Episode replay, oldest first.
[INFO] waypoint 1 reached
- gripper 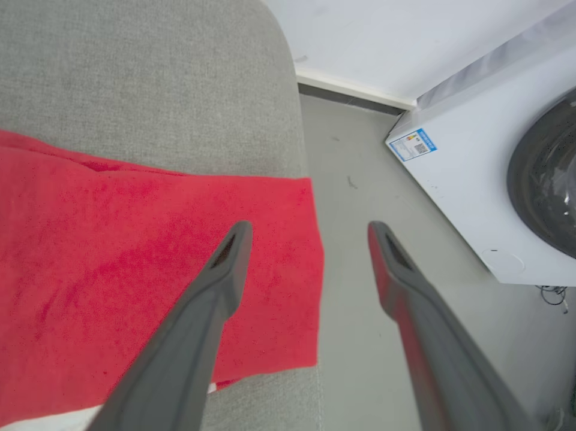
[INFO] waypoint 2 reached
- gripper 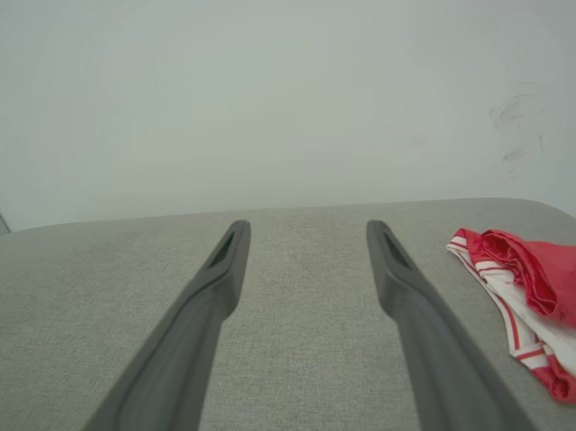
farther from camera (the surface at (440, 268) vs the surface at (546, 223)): the surface at (546, 223)
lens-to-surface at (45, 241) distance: 21.1 inches
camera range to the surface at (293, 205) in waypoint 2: 28.5 inches
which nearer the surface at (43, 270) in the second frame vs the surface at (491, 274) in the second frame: the surface at (491, 274) in the second frame
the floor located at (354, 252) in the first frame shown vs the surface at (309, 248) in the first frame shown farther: the floor located at (354, 252) in the first frame shown
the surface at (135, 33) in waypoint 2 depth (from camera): 24.3 inches
